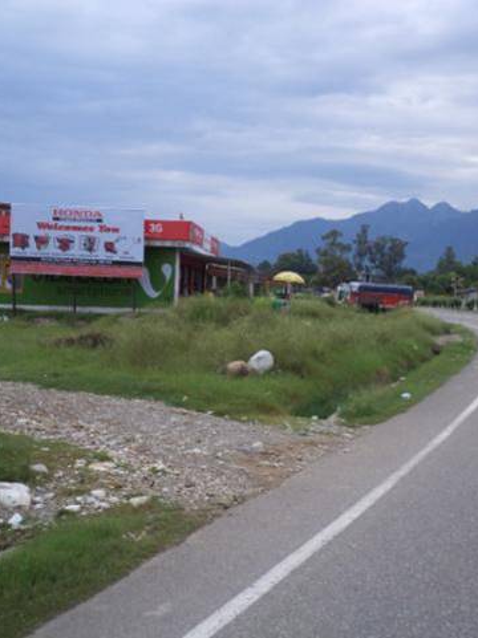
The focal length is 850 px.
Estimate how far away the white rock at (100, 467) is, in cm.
902.3
